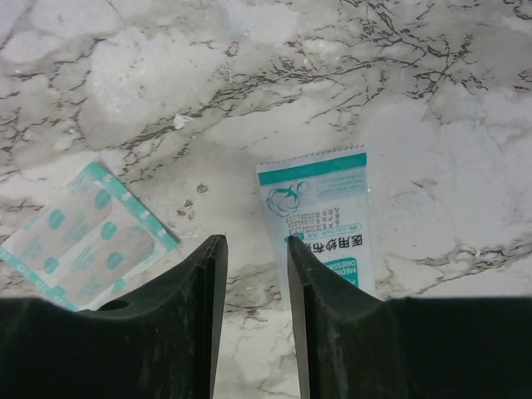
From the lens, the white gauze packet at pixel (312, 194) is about eighteen centimetres away.
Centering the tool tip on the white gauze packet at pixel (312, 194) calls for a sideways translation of three centimetres right.
